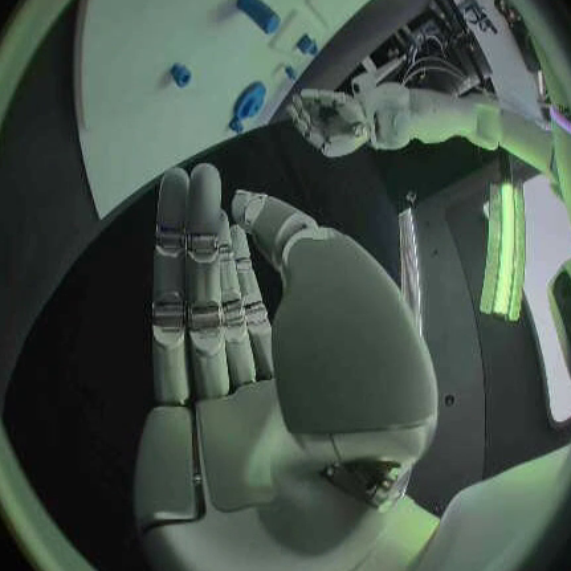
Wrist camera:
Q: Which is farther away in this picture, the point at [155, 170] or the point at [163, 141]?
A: the point at [155, 170]
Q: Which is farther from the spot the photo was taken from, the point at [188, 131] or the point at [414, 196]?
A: the point at [414, 196]
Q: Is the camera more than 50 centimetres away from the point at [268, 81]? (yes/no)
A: no
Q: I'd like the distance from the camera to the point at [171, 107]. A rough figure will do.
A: 12 centimetres
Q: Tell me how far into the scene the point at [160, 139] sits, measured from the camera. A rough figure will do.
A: 14 centimetres
